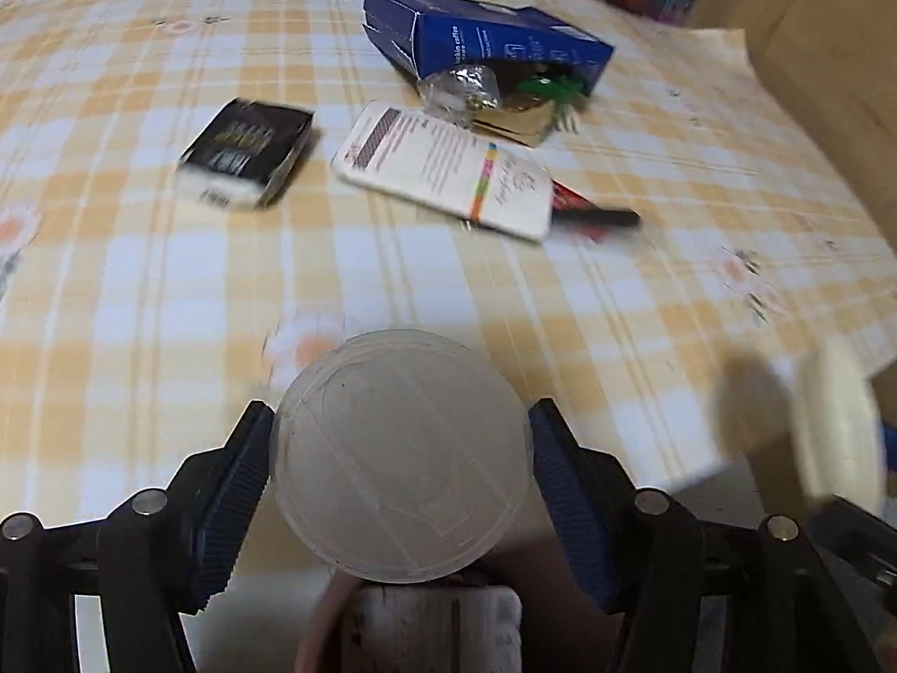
1. Imagine looking back at the camera from the far side of the scene. Would the black tissue pack be on your left or right compared to the white printed card near column 450, row 171? Format: JSON
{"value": "right"}
2. If a strip of tape covers one side edge of the picture far enough to hide the black tissue pack but not the white printed card near column 450, row 171, which edge is it on: left or right? Format: JSON
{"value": "left"}
